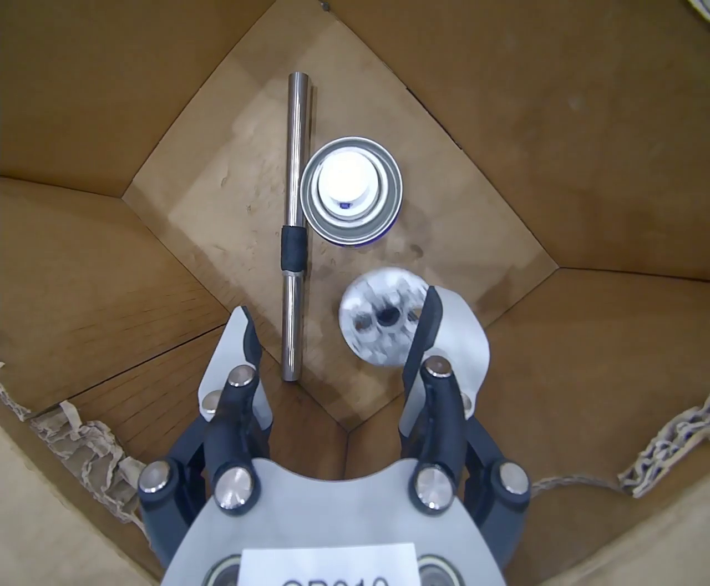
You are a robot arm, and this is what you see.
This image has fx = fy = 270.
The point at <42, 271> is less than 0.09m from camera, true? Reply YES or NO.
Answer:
NO
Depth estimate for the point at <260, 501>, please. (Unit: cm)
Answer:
6
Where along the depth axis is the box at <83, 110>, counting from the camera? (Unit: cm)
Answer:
15
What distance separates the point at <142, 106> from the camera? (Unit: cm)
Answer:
18
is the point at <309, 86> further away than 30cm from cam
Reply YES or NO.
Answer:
NO
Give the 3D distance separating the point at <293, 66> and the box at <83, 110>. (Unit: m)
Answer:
0.14
